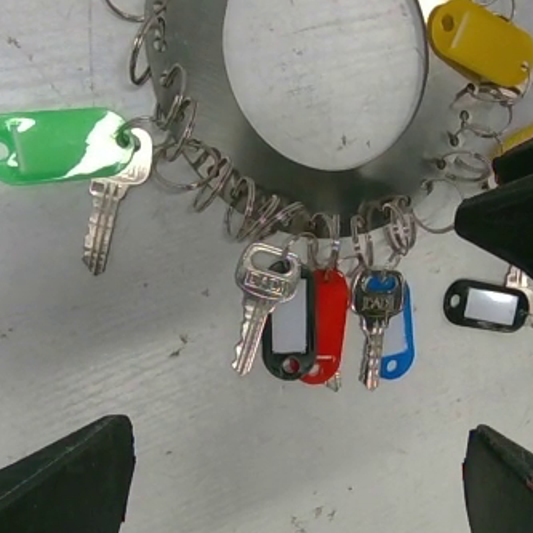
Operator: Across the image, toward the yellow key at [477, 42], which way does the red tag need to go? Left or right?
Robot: Right.
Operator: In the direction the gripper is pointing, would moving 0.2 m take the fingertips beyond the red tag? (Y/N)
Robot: Y.
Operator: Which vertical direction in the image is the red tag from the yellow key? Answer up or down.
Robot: Down.
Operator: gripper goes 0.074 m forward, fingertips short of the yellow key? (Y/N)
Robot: Y.
